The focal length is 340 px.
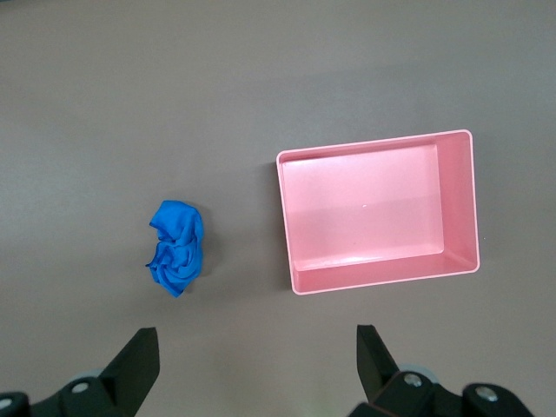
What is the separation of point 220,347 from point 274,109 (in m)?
0.488

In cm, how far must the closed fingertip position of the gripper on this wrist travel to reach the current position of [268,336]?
55.8

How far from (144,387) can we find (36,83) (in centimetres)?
69.6

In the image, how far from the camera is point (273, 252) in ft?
2.179

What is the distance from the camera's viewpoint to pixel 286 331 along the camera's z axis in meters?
0.684

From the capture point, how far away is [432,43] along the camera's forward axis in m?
0.620

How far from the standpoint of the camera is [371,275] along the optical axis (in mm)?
613

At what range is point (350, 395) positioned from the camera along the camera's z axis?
70.4 centimetres

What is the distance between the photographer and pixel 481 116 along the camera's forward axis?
2.090 feet

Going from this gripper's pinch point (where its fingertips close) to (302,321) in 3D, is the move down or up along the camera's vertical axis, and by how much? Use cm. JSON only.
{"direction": "down", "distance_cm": 16.8}

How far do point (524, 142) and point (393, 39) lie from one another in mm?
321

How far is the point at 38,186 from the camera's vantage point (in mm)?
642

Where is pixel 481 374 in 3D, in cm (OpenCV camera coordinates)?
(42.5, 34.9, 70.3)

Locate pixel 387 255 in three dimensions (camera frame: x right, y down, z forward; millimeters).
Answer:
(213, 91, 665)

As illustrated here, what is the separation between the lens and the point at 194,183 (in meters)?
0.647

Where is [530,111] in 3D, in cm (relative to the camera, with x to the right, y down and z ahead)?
(47.9, -18.8, 63.7)

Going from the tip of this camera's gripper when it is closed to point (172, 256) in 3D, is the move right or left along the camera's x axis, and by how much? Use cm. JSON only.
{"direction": "left", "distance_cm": 18.7}

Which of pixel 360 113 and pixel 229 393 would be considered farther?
pixel 229 393

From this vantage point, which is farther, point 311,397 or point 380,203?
point 311,397

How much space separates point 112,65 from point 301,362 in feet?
2.251

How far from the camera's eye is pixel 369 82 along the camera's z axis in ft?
2.055

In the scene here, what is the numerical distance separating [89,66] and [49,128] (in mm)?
139

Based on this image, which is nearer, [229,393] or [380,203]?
[380,203]

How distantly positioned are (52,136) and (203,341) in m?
0.495

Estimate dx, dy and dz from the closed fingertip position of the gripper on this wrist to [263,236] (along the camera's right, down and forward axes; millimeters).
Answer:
(-22, -7, 496)
